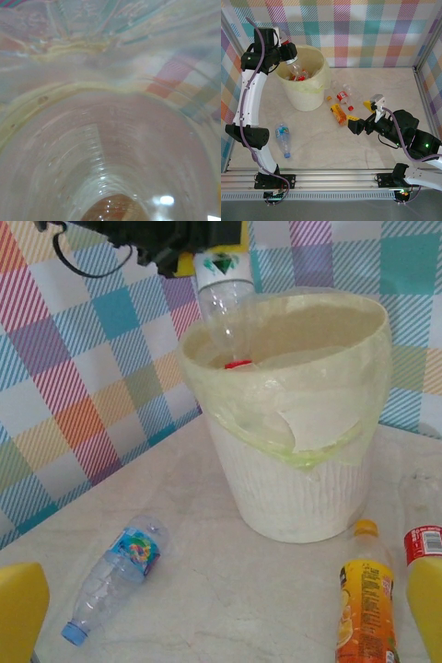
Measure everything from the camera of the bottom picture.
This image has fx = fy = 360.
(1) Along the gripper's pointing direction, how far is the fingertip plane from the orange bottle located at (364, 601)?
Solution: 21.1 centimeters
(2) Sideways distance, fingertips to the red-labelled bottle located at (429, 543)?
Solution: 24.9 centimeters right
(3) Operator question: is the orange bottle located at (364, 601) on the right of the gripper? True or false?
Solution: true
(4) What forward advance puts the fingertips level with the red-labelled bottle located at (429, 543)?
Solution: 26.9 centimeters
